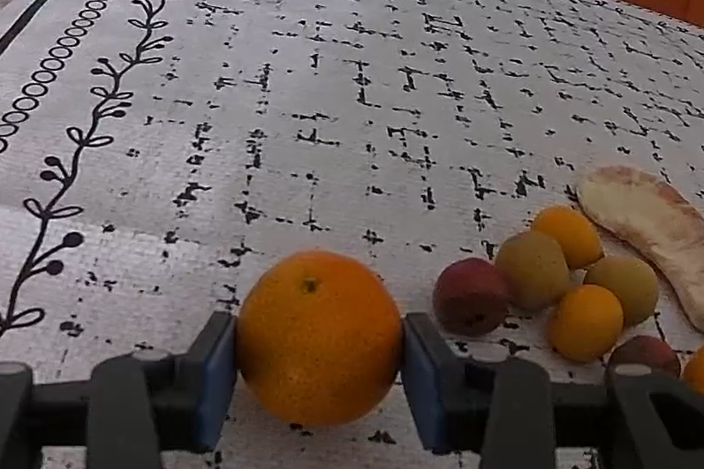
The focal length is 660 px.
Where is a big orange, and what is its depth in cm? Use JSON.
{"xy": [317, 325], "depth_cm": 13.4}
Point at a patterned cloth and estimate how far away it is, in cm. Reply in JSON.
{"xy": [204, 102], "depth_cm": 27.3}
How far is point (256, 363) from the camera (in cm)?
13.8
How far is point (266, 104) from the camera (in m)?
0.280
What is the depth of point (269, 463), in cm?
15.4
